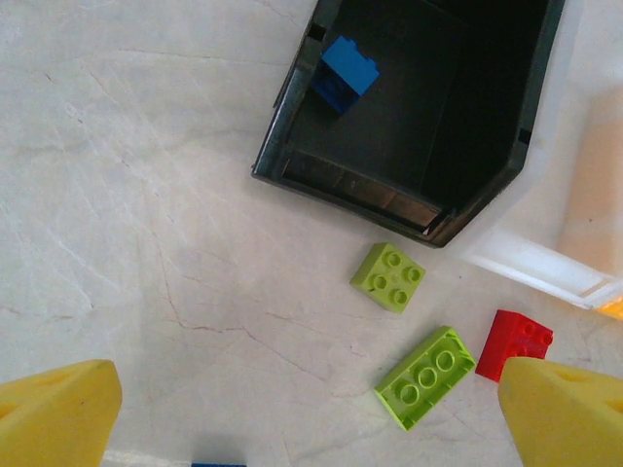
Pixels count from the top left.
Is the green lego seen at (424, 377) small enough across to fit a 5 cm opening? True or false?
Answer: True.
